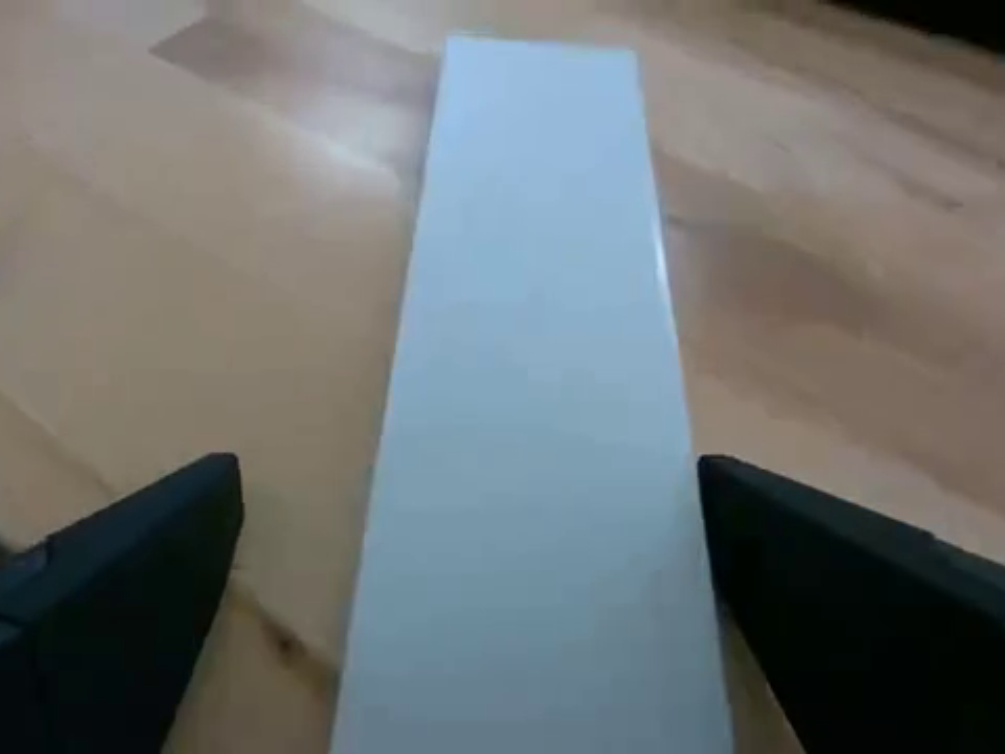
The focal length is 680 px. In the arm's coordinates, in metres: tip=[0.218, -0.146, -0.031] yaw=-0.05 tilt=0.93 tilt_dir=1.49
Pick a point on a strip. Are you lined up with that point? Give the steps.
Strip: pixel (537, 398)
Where the gripper would land, going straight down: (493, 493)
Error right in the image ≈ 0.005 m
Error up in the image ≈ 0.010 m
Image right, in the arm's axes = (cos(yaw), sin(yaw)) = (cos(-0.05), sin(-0.05)) = (0.999, -0.050)
Image up, in the arm's axes = (-sin(yaw), cos(yaw)) = (0.050, 0.999)
Move = error right × image right + error up × image up = 0.005 × (0.999, -0.050) + 0.010 × (0.050, 0.999) = (0.005, 0.010) m
New position = tip + move = (0.218, -0.146) + (0.005, 0.010) = (0.223, -0.136) m
Length of the move = √(0.005² + 0.010²) = 0.011 m
Lined up (within 0.02 m)? 0.011 < 0.02, so yes
